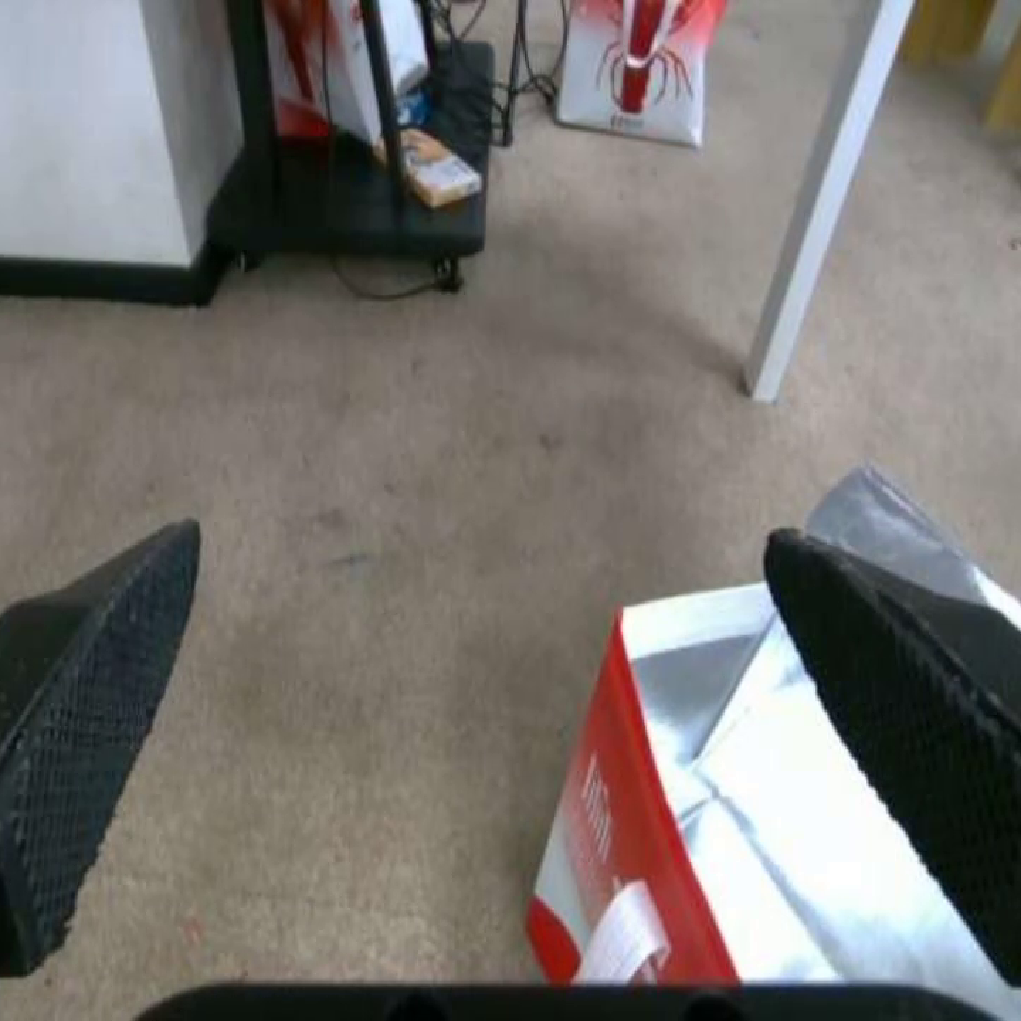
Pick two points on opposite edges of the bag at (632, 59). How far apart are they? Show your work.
Actual span ~ 26.7 cm
Opposite edges: (566, 48), (703, 72)
Apparent span = sqrt((703 - 566)**2 + (72 - 48)**2) = 139 px
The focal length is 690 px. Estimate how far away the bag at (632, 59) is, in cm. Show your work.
Depth = focal length * actual span / apparent span = 690 * 26.7 / 139 = 132.5 cm
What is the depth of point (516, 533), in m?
0.77
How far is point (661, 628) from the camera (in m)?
0.31
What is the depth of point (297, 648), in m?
0.68
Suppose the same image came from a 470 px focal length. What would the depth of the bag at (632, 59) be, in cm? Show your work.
Depth = focal length * actual span / apparent span = 470 * 26.7 / 139 = 90.3 cm
